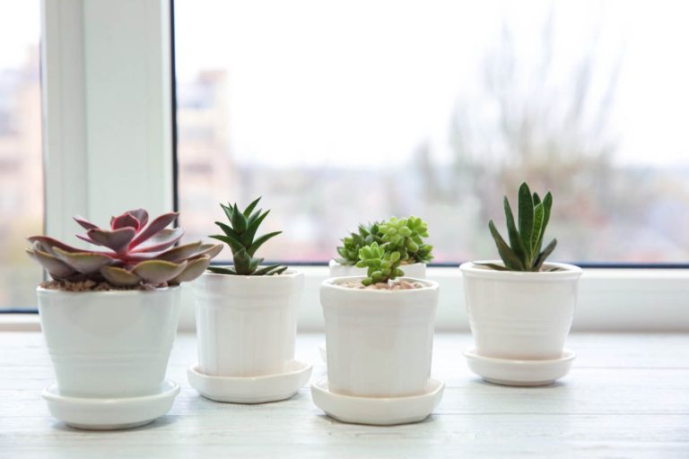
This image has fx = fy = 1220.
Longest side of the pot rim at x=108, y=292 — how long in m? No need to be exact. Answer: approximately 0.09 m
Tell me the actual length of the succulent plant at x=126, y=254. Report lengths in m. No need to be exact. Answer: approximately 0.12 m
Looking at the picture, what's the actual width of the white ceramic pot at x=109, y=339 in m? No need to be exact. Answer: approximately 0.08 m
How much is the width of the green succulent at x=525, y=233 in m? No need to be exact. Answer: approximately 0.05 m
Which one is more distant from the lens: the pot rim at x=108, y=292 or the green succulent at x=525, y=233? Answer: the green succulent
